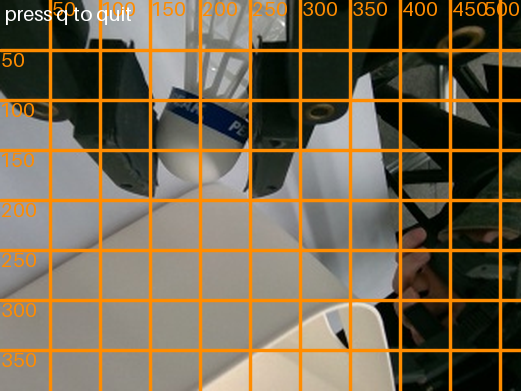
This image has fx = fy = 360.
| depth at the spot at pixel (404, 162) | 1393 millimeters |
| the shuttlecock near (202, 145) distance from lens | 87 millimeters |
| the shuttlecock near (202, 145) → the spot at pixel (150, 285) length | 119 millimeters |
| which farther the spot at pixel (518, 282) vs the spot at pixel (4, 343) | the spot at pixel (518, 282) |
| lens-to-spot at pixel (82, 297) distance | 189 millimeters |
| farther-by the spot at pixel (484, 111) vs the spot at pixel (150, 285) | 1077 millimeters |
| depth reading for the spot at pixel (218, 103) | 89 millimeters |
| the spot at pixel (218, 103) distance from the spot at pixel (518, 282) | 231 millimeters |
